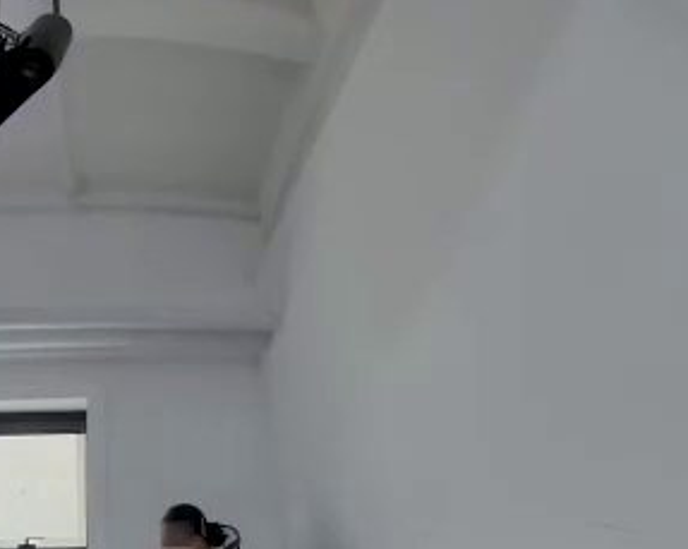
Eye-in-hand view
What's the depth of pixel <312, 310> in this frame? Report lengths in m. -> 1.55 m, roughly.
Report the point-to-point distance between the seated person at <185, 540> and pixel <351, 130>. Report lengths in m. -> 1.66 m
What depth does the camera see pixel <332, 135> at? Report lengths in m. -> Roughly 1.53 m from the viewpoint.
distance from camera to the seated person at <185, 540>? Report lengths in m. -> The depth is 0.99 m.
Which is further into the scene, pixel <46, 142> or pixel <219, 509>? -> Pixel <46, 142>, I'd say.
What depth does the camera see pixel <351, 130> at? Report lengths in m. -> Pixel <351, 130> sits about 1.40 m away.
